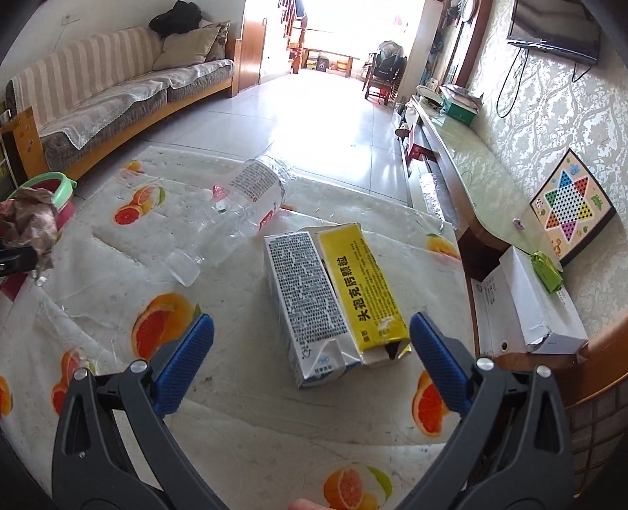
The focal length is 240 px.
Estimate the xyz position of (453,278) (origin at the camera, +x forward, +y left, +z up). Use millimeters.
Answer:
(255, -171, -39)

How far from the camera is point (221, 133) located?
1322mm

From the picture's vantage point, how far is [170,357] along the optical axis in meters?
0.07

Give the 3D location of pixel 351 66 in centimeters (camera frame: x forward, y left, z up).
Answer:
(353.1, -72.7, 334.1)

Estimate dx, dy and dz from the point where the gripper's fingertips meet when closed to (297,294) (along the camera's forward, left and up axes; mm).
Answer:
(26, 11, 5)

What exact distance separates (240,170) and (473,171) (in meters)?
0.76

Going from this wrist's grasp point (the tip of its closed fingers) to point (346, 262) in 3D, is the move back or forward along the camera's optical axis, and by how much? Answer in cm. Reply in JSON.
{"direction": "forward", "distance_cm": 6.0}

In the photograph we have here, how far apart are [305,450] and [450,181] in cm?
77.4

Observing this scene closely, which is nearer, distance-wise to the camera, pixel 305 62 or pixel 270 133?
pixel 270 133

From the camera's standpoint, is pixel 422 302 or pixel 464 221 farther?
pixel 464 221

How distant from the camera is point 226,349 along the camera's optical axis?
0.17 meters

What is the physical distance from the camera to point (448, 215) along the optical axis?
64.5 centimetres

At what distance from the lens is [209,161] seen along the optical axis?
0.33 metres

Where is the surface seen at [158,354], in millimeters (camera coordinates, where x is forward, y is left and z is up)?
(72, 59, -41)

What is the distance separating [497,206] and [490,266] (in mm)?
177

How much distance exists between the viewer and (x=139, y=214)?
0.24 metres

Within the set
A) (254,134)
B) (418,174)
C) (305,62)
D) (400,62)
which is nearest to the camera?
(418,174)

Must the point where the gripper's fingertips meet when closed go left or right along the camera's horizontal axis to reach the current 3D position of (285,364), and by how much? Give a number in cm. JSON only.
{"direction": "left", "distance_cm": 2.2}

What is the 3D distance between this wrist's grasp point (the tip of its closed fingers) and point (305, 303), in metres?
0.02

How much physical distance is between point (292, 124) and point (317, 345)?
170.9 centimetres

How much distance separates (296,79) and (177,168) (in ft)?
10.68

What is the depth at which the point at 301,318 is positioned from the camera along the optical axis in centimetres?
14.5

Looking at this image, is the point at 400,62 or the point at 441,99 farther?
the point at 400,62

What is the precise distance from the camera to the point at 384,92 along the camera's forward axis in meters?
2.48

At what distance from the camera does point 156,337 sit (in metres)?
0.16

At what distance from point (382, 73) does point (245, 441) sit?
3.20 m

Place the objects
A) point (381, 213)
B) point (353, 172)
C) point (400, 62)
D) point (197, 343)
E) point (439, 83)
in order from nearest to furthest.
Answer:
point (197, 343) < point (381, 213) < point (353, 172) < point (439, 83) < point (400, 62)
